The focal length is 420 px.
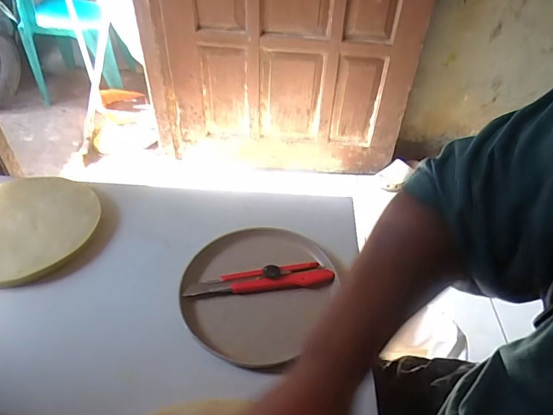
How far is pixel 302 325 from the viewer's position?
19.01 inches

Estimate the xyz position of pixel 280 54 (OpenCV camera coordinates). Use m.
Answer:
(0.015, -0.551, 1.495)

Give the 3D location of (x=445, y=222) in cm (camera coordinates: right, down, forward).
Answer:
(14.3, 1.3, 34.6)

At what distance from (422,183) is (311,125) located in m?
1.374

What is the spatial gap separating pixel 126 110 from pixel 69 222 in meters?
1.974

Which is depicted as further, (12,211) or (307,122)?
(307,122)

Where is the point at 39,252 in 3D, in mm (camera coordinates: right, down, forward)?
(-296, 56, 529)

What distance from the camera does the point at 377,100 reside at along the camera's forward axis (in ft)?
5.389

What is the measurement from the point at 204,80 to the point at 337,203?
1103 mm

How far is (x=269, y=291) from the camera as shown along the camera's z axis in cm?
50.9

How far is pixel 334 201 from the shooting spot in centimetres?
64.2

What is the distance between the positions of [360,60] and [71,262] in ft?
4.369

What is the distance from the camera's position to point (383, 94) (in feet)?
5.310

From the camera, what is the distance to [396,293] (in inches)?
14.04

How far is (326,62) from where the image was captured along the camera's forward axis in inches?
61.24

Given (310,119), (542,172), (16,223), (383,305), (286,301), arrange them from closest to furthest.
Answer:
1. (542,172)
2. (383,305)
3. (286,301)
4. (16,223)
5. (310,119)

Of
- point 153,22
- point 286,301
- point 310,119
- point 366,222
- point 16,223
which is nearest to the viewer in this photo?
point 286,301

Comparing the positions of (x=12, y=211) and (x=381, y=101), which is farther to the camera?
(x=381, y=101)

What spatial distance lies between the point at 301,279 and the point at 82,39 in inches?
83.64

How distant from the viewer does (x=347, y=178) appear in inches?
74.03

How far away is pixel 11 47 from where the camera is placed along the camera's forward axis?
7.680 ft

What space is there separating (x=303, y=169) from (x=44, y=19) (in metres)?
1.527

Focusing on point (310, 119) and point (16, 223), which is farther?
point (310, 119)
